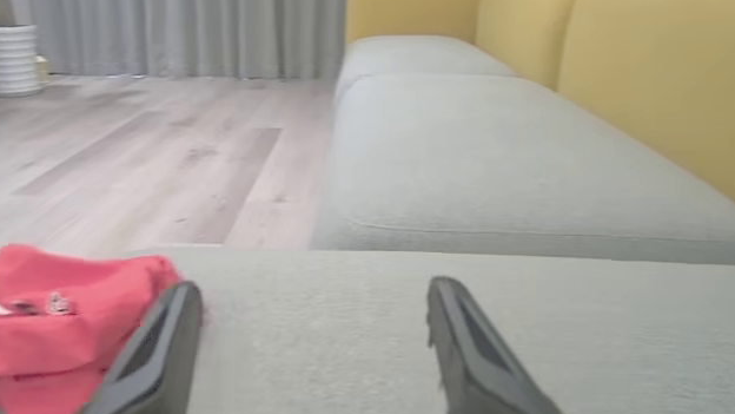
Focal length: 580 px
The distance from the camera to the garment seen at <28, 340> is 11.4 inches.
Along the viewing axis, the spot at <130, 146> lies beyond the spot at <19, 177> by 14.6 inches.
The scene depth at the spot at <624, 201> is 29.6 inches.
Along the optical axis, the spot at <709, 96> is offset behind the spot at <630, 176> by 5.8 inches.
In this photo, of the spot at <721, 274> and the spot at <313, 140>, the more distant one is the spot at <313, 140>.
